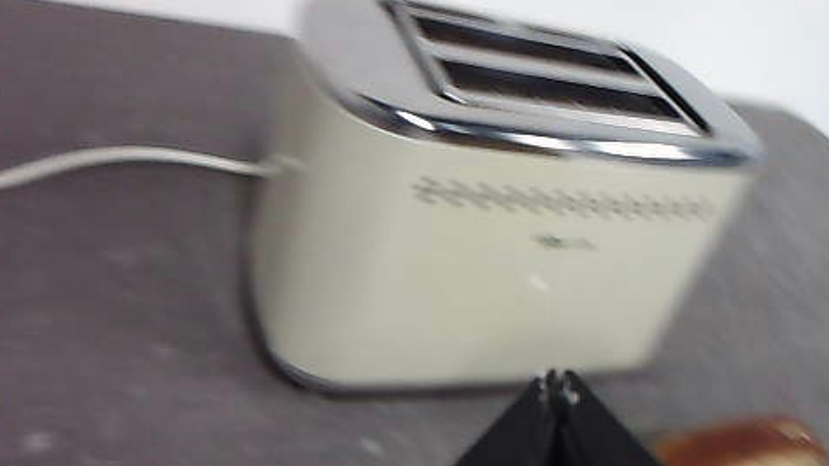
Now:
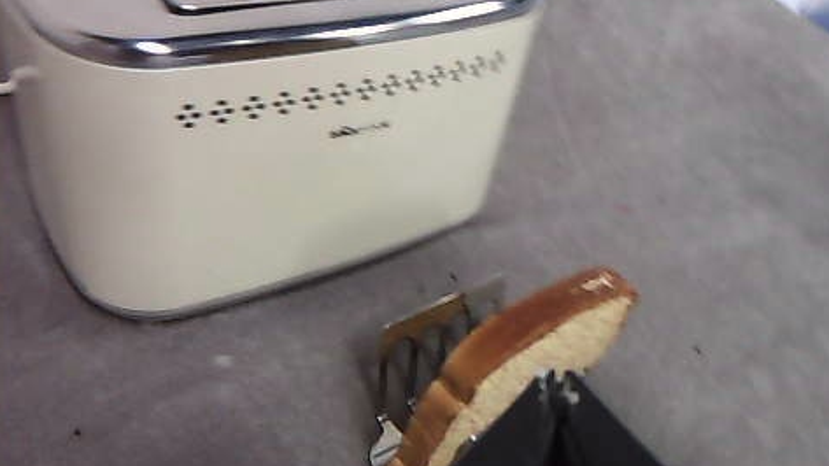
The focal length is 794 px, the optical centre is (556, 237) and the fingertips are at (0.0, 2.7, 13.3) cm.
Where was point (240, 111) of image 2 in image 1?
[468, 195]
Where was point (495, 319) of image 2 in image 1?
[679, 438]
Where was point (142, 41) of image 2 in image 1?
[408, 112]
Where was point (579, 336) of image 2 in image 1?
out of view
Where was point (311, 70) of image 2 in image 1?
[539, 174]
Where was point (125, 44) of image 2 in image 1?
[394, 111]
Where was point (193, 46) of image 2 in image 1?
[448, 128]
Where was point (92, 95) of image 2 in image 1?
[349, 150]
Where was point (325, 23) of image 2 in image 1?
[562, 135]
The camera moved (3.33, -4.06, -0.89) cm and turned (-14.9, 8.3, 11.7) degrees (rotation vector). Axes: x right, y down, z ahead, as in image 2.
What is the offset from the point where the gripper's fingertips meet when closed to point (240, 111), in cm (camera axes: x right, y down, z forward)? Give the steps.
Match in image 1: (468, 195)
Lens distortion: small
Without the rotation = (468, 195) rotated by (14.9, -8.3, -11.7) degrees = (312, 10)
Disparity in y = 10 - 111 = -101 px
Pixels from centre = 10 - 237 = -227 px
Depth = (focal length × move down - pixels from centre × move ahead) / disparity = (794 × (-4.06) - (-227) × (-0.89)) / (-101) = (-3223.64 - 202.03) / (-101) = -3425.67 / (-101) = 33.9 cm
Right of the camera = (x - centre x) × depth / focal length = (240 - 556) × 33.9 / 794 = -13.5 cm
Down from the camera = (y - centre y) × depth / focal length = (111 - 237) × 33.9 / 794 = -5.4 cm
From the fingertips = (right, down, depth) - fingertips = (-13.5, -5.4, 33.9) - (0.0, 2.7, 13.3) = (-13.5, -8.1, 20.6) cm
Between the fingers? no
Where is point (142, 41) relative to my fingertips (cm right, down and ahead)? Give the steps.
Match in image 1: (408, 112)
Lens distortion: small
Without the rotation = (408, 112) rotated by (14.9, -8.3, -11.7) degrees = (220, -73)
Disparity in y = -73 - 41 = -114 px
Pixels from centre = -73 - 237 = -310 px
Depth = (focal length × move down - pixels from centre × move ahead) / disparity = (794 × (-4.06) - (-310) × (-0.89)) / (-114) = (-3223.64 - 275.9) / (-114) = -3499.54 / (-114) = 30.7 cm
Right of the camera = (x - centre x) × depth / focal length = (142 - 556) × 30.7 / 794 = -16.0 cm
Down from the camera = (y - centre y) × depth / focal length = (41 - 237) × 30.7 / 794 = -7.6 cm
From the fingertips = (right, down, depth) - fingertips = (-16.0, -7.6, 30.7) - (0.0, 2.7, 13.3) = (-16.0, -10.3, 17.4) cm
Between the fingers? no
